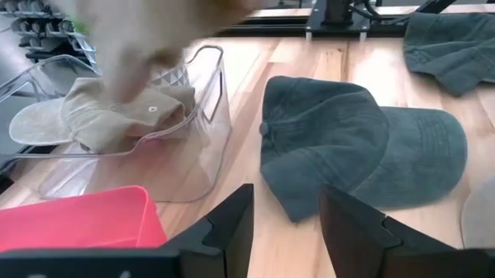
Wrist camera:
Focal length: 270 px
How far is the beige hat located at 82,118 laterally from where the fingertips are? left by 0.193 m
How far forward of the tool tip is the beige hat located at 82,118, along the tool axis? 0.165 m
